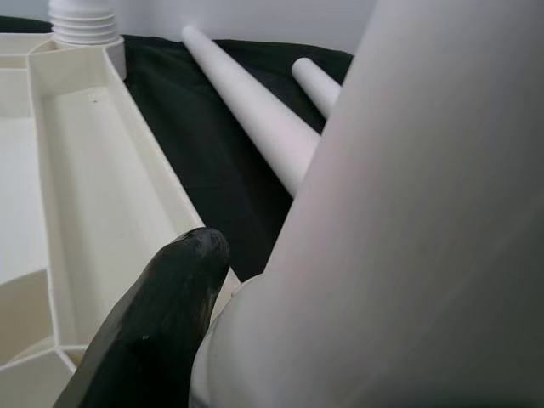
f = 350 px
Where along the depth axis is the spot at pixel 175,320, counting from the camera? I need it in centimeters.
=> 6.2
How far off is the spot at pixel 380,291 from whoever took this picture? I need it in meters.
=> 0.052
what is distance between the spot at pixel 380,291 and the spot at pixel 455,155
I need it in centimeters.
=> 2.2
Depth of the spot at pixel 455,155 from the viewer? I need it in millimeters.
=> 45
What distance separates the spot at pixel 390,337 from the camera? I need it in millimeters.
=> 54
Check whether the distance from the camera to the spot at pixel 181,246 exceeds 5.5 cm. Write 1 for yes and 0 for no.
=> 1
